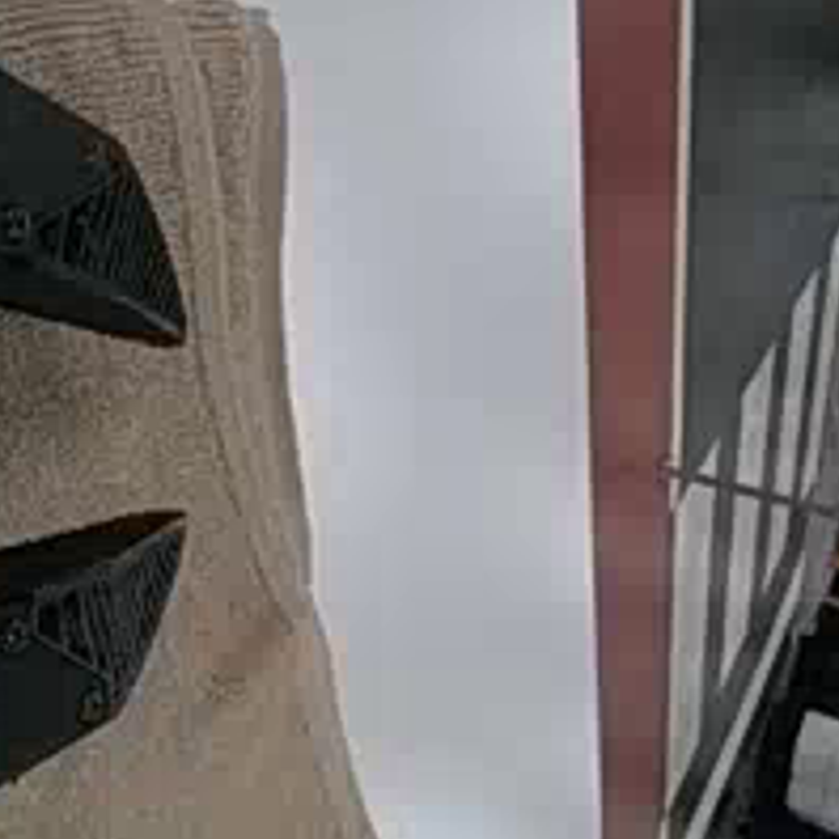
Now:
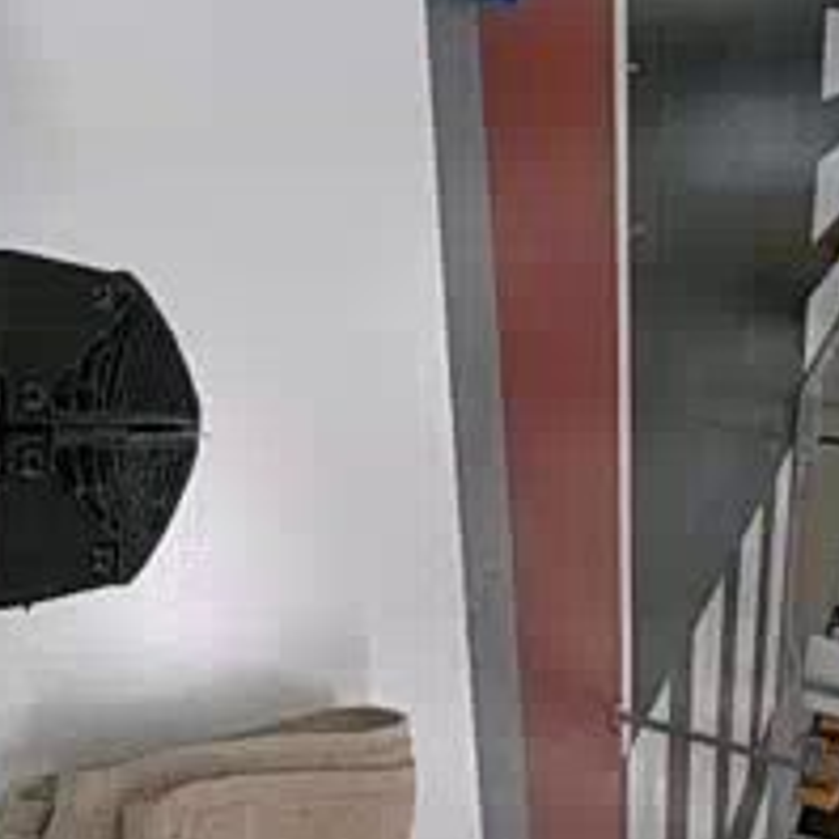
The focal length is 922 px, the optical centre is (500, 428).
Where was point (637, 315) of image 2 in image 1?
[700, 46]
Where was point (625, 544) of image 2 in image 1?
[678, 299]
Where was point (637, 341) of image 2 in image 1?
[699, 76]
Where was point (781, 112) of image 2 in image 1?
out of view
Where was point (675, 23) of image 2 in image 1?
out of view
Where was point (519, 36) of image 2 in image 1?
out of view
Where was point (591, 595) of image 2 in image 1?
[644, 349]
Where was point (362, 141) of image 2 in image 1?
out of view
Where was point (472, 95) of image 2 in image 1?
out of view
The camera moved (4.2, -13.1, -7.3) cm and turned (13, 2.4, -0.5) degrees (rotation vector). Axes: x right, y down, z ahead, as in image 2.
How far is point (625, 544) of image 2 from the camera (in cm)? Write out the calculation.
Match in image 1: (678, 299)
Lens distortion: small
Without the rotation = (678, 299) rotated by (-13, -2.4, 0.5) degrees = (637, 511)
Disparity in y = 511 - 544 = -33 px
Pixels from centre = 511 - 428 = 83 px
Depth = (focal length · move down - pixels from centre · move ahead) / disparity = (922 · (-13.1) - 83 · (-7.3)) / (-33) = (-12078.2 - (-605.9)) / (-33) = -11472.3 / (-33) = 347.6 cm
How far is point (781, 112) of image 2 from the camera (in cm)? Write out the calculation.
Match in image 1: out of view, so can't triangulate
Estimated depth ≈ 504.9 cm
